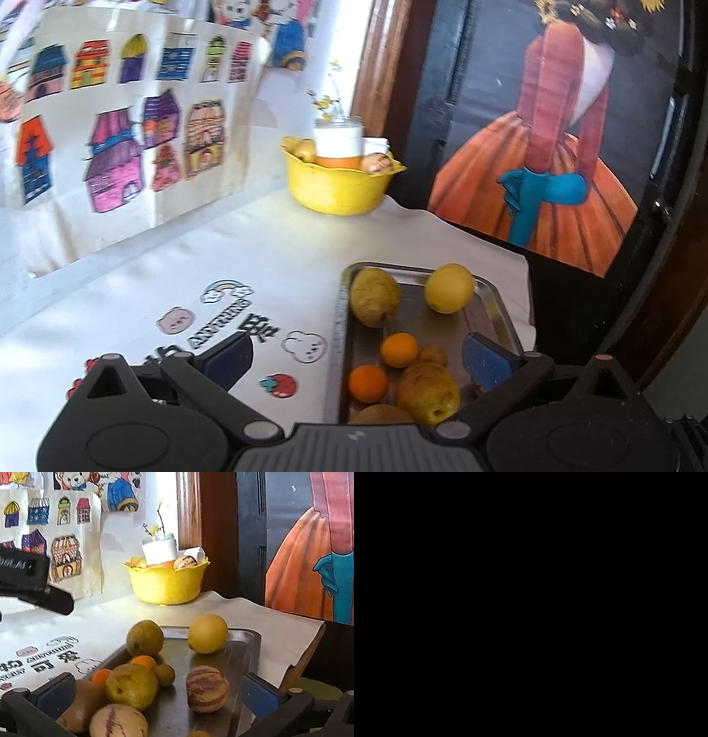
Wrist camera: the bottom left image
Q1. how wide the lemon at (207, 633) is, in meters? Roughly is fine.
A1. 0.06

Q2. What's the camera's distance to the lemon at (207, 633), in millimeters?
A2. 361

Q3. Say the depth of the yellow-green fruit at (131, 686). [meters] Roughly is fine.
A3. 0.24

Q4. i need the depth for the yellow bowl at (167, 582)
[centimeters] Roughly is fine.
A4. 57

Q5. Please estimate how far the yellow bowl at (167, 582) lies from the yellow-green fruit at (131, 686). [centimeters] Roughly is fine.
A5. 36

